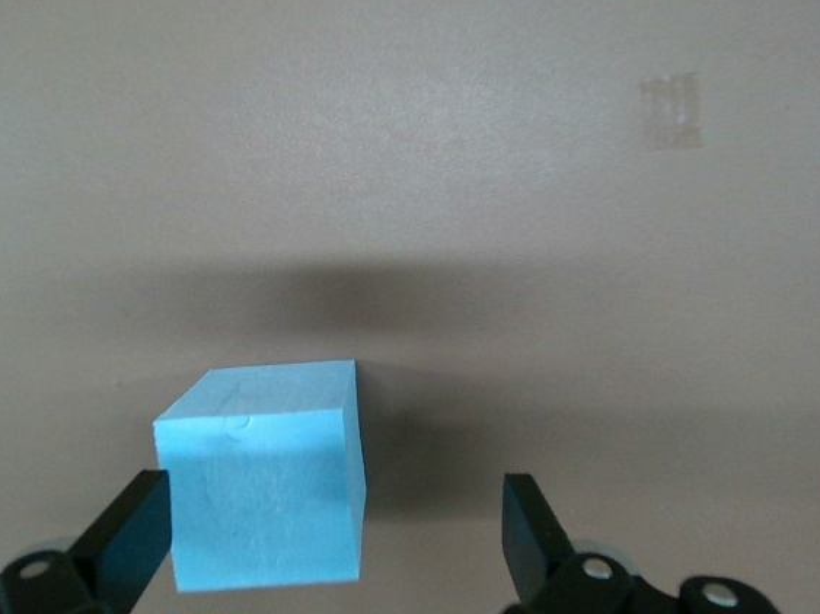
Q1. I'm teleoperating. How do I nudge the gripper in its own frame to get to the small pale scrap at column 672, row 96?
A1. 12.8 cm right; 12.6 cm up; 6.9 cm forward

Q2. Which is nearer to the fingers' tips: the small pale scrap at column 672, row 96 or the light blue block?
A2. the light blue block

